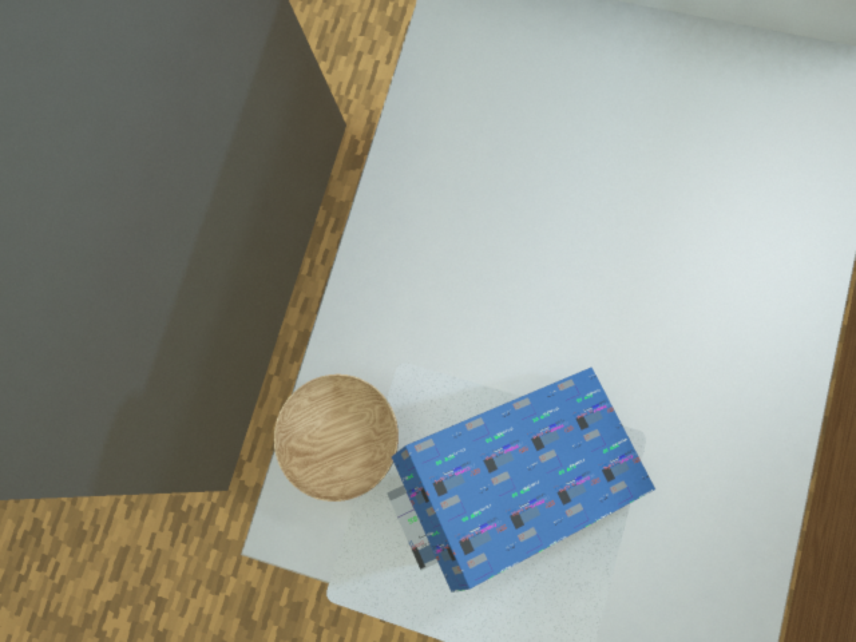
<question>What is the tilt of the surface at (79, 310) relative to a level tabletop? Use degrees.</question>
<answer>90</answer>
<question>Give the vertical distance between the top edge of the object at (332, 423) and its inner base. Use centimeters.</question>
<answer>5</answer>
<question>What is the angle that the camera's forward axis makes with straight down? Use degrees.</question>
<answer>13</answer>
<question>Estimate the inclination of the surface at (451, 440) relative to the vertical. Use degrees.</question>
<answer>64</answer>
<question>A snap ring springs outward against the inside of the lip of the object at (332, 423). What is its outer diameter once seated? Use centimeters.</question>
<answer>13</answer>
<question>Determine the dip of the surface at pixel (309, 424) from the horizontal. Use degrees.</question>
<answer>34</answer>
